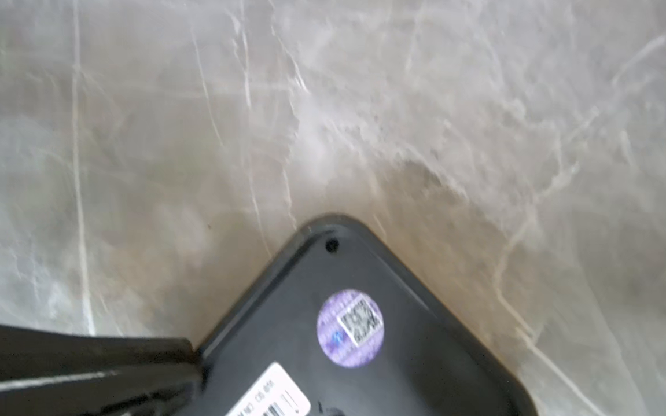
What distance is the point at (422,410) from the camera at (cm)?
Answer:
About 12.2 centimeters.
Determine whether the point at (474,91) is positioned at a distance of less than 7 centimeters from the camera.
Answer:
Nope.
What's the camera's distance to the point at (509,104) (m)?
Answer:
About 0.163 meters.
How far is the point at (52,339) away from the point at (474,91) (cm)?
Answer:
About 17.3 centimeters.
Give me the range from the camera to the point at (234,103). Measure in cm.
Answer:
About 19.3 centimeters.
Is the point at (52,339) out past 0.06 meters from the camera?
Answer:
Yep.
